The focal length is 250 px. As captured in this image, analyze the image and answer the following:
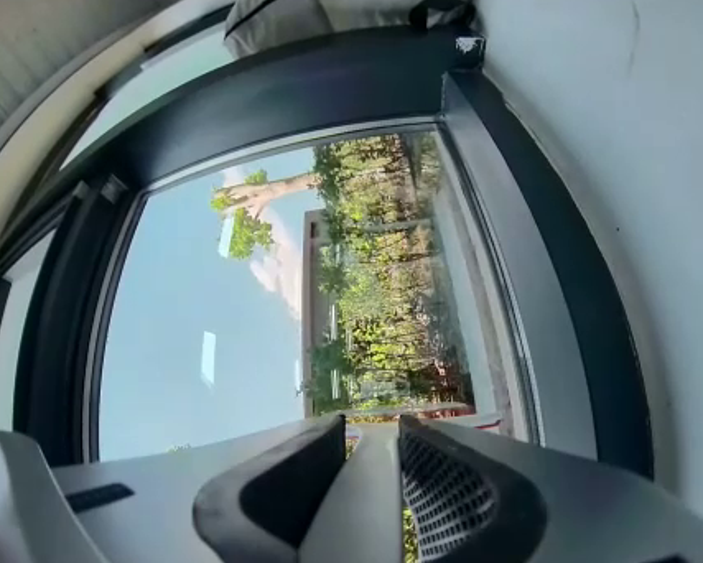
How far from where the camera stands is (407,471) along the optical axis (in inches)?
3.50

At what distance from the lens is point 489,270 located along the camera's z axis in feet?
0.77

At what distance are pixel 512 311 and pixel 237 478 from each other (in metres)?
0.24

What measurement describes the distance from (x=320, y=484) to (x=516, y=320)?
21.1 centimetres

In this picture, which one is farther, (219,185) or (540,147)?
(219,185)

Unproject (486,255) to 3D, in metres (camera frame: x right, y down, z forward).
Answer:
(0.142, -0.028, 0.241)

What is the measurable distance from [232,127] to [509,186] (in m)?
0.38

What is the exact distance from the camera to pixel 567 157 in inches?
6.02

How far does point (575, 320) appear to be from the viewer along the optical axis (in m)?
0.12

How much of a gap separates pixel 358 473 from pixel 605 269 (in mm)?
204

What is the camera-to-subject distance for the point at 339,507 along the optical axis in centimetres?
7.1

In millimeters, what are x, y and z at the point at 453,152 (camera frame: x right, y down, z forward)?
(137, -179, 305)

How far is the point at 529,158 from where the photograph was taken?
178mm

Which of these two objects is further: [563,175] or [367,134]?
[367,134]

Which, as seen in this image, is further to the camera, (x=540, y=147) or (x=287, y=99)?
(x=287, y=99)

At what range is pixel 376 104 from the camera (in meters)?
0.31

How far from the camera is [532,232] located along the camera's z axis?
159 millimetres

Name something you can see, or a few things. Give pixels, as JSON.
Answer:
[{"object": "red-edged blade", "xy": [358, 529]}]
